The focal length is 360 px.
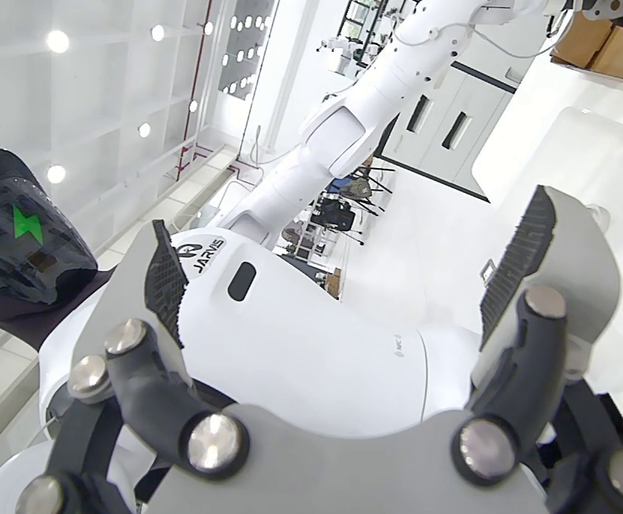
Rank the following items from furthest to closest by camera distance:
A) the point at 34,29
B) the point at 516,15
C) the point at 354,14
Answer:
the point at 354,14 → the point at 34,29 → the point at 516,15

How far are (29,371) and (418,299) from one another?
4295mm

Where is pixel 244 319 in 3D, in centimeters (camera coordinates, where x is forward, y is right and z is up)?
(43.2, -7.8, -6.9)

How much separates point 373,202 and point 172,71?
12.635ft

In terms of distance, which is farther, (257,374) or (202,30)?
(202,30)

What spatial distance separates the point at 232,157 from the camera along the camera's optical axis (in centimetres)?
669.1

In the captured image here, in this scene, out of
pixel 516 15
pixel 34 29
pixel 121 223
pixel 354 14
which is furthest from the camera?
pixel 121 223

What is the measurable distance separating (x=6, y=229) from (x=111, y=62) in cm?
504.0

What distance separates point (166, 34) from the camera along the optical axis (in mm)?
4954

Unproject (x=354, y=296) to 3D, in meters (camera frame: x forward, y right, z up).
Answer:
(4.525, 0.476, -0.482)

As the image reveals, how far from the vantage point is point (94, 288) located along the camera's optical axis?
0.520m

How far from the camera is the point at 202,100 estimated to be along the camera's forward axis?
20.668ft

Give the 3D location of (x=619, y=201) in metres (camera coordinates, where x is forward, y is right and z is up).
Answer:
(0.395, 0.382, 0.063)

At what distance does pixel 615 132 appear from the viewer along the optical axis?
0.426 meters

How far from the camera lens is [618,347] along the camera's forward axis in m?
0.355

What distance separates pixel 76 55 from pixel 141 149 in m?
1.905

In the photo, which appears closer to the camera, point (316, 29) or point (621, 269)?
point (621, 269)

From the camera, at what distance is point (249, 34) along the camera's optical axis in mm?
5849

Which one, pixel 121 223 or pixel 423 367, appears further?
pixel 121 223

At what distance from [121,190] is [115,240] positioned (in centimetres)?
89.0

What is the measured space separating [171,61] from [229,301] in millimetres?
6118

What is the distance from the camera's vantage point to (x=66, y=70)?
388.9cm

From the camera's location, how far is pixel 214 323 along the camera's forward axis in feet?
1.349
